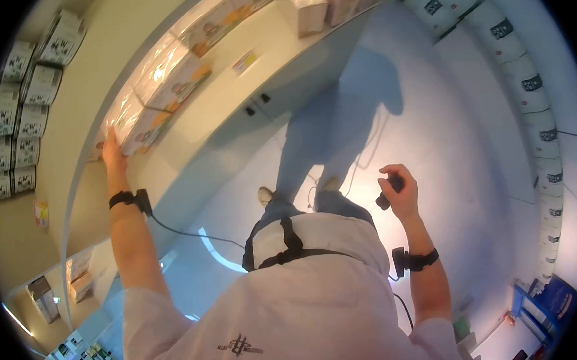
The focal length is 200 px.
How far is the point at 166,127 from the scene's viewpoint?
0.520 metres

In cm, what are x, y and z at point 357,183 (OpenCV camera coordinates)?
(47.5, 2.4, 135.5)

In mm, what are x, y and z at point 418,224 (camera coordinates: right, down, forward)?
(277, 94, 362)

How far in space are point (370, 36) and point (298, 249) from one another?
1423mm

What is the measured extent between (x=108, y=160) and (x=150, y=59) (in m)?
0.273

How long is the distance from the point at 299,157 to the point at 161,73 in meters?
1.043

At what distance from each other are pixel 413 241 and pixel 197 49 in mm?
722

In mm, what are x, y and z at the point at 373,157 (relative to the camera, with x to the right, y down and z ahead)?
(592, -158, 1327)

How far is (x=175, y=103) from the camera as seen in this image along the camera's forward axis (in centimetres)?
47.9

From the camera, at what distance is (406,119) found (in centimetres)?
126.6

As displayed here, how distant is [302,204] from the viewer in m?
1.393

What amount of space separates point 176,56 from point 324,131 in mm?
1062

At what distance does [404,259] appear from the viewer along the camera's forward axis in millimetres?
390

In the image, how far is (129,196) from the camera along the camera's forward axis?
36.7 centimetres

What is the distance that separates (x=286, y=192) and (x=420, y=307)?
115.1 centimetres

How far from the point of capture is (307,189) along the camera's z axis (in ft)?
4.537

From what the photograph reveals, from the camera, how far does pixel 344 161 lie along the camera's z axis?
1.340 meters

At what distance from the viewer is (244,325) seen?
229 millimetres
